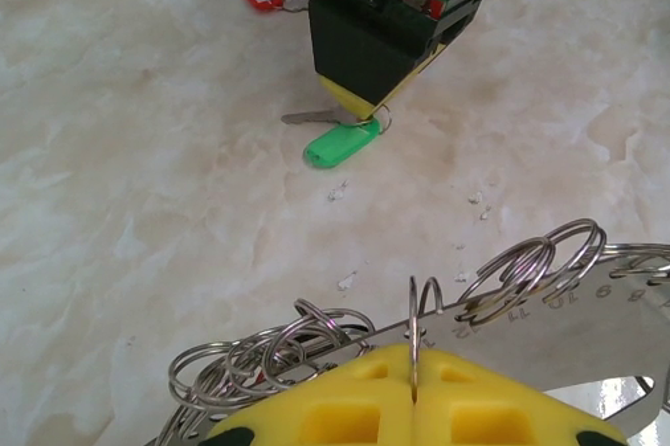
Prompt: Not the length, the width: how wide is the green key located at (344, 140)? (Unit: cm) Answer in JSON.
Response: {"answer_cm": 1.8}

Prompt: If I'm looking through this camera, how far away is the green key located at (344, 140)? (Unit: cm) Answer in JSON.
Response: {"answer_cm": 28.4}

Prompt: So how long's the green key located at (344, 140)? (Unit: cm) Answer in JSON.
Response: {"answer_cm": 4.5}

